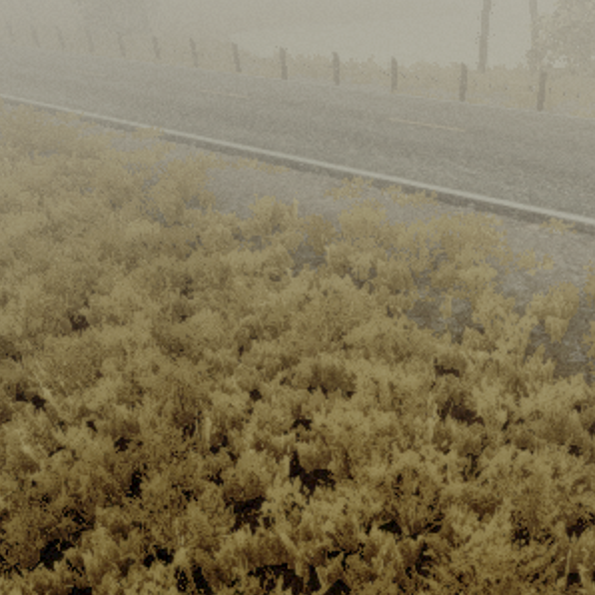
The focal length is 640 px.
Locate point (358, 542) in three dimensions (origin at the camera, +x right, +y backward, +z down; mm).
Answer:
(425, -4276, 1705)

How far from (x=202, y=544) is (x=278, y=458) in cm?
114

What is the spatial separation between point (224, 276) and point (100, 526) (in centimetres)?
402

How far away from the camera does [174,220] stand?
11107 mm

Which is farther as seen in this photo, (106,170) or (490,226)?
(106,170)

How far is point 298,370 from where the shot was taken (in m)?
6.18

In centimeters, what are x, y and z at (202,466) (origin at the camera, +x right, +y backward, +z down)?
(-73, -525, 138)

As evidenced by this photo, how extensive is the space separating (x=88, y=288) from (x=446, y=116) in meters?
10.5

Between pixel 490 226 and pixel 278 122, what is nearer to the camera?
pixel 490 226

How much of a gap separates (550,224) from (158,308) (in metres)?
5.74

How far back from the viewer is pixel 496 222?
9650 millimetres

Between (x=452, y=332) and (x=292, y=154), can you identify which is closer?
(x=452, y=332)

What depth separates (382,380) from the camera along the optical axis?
542cm

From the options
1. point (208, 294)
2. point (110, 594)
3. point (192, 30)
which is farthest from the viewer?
point (192, 30)

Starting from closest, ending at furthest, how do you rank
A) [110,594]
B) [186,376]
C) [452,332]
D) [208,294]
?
[110,594] < [186,376] < [452,332] < [208,294]

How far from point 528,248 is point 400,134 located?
6.43 metres

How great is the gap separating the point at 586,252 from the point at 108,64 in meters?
23.5

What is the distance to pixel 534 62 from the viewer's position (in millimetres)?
22089

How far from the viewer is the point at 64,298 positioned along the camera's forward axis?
27.8 feet

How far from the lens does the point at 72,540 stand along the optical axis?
4994 mm
